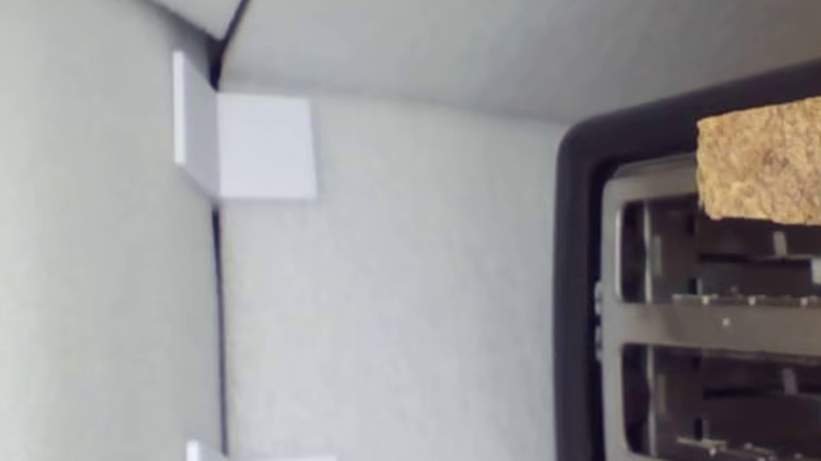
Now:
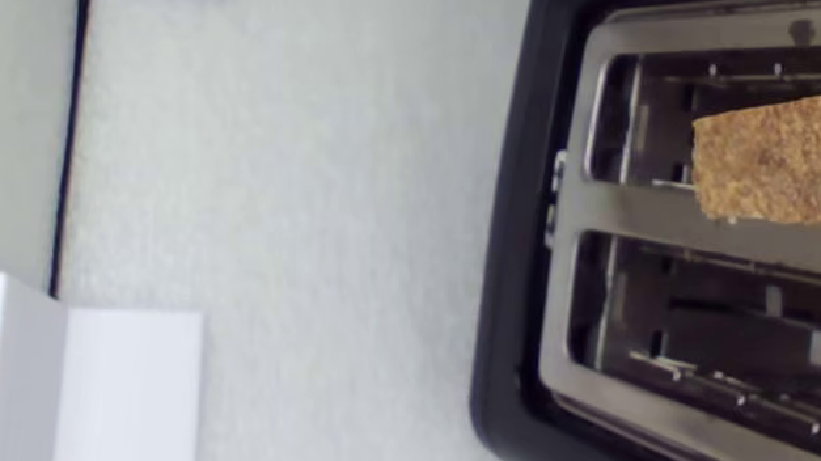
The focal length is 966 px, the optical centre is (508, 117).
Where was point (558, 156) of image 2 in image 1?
[596, 286]
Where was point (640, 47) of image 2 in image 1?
[645, 194]
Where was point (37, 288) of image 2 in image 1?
[216, 450]
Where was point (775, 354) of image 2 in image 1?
[796, 424]
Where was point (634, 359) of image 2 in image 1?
[681, 443]
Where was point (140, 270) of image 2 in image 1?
[285, 426]
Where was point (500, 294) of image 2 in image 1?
[569, 404]
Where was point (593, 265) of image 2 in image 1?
[636, 371]
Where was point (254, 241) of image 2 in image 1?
[368, 390]
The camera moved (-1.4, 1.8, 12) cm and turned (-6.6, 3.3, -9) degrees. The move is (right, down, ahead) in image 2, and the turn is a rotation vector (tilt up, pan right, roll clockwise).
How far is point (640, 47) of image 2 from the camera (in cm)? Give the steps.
Match in image 1: (645, 194)
Lens distortion: small
With the camera's turn undone = (645, 194) rotated by (6.6, -3.3, 9) degrees = (584, 99)
Parallax in x = 584 - 640 = -56 px
Pixels from centre = 584 - 508 = 76 px
Depth = (focal length × move right - pixels from centre × move ahead) / parallax = (966 × (-1.4) - 76 × 12) / (-56) = (-1352.4 - 912) / (-56) = -2264.4 / (-56) = 40.4 cm
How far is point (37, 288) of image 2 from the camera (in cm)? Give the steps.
Match in image 1: (216, 450)
Lens distortion: small
With the camera's turn undone = (216, 450) rotated by (6.6, -3.3, 9) degrees = (124, 283)
Parallax in x = 124 - 37 = 87 px
Pixels from centre = 124 - 508 = -384 px
Depth = (focal length × move right - pixels from centre × move ahead) / parallax = (966 × (-1.4) - (-384) × 12) / 87 = (-1352.4 - (-4608)) / 87 = 3255.6 / 87 = 37.4 cm
